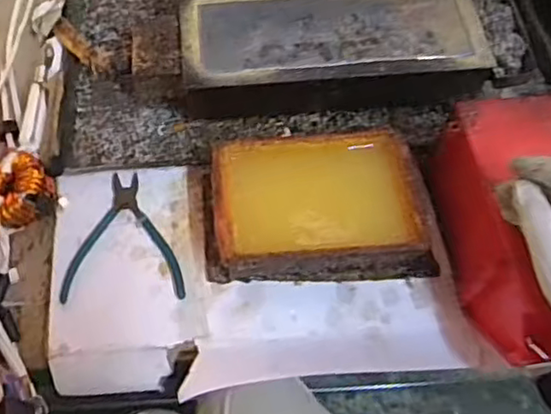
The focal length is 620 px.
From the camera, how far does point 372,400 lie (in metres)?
1.436

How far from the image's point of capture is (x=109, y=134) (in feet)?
2.338

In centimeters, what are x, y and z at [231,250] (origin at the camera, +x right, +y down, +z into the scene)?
(-4.2, 3.7, 59.3)

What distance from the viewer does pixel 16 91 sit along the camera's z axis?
74.6cm

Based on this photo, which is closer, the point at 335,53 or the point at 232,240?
the point at 232,240

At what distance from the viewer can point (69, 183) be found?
0.683 metres

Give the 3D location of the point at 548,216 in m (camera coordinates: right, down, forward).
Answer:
(0.213, 0.004, 0.515)

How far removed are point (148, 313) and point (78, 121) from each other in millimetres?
241

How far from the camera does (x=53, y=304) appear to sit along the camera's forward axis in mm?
633

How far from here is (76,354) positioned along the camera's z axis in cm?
62.3

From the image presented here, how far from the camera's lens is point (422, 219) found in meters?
0.625

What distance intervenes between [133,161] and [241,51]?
6.87 inches

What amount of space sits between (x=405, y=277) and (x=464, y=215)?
87 millimetres

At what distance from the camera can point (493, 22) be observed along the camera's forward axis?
2.310 ft

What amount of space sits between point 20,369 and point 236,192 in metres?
0.265

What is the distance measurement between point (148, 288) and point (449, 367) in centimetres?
29.9

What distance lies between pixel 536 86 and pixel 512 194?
311 millimetres

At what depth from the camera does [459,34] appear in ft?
2.288

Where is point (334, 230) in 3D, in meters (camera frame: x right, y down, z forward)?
(0.055, 0.019, 0.617)

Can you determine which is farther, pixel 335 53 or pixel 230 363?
pixel 335 53
